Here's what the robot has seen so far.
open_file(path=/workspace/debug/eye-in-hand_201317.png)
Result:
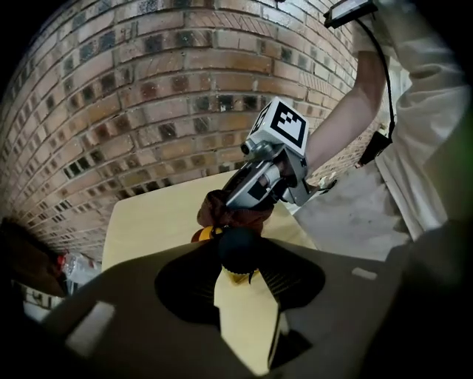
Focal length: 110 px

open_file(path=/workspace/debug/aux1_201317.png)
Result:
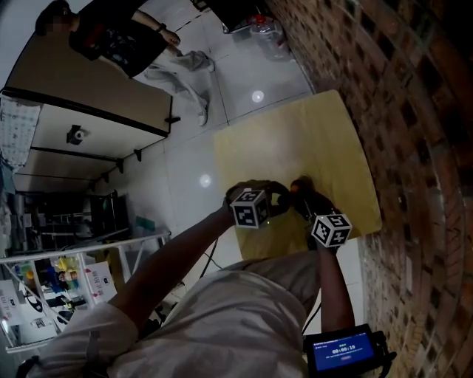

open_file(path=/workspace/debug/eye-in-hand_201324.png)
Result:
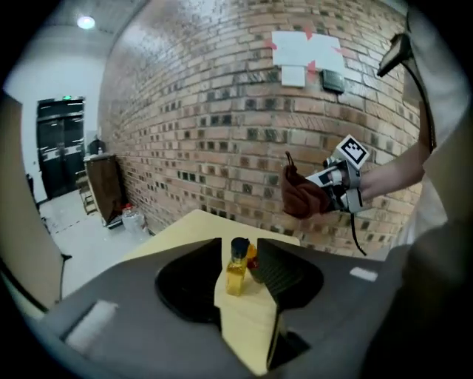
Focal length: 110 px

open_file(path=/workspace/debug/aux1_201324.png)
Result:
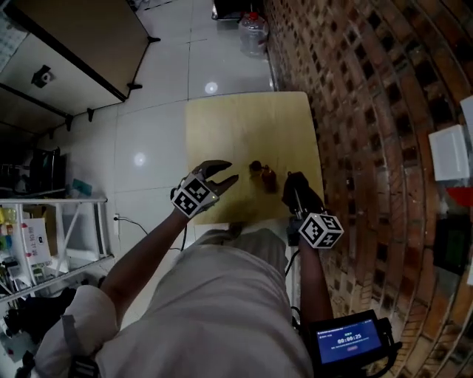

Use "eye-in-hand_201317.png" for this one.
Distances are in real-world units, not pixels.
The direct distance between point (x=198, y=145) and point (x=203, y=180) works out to 13.5 cm.
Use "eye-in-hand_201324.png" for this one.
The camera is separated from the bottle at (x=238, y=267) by 20.7 cm.
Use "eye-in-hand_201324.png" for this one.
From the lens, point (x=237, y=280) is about 21.2 cm away.
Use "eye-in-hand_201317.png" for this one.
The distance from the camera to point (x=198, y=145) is 34.0 cm.
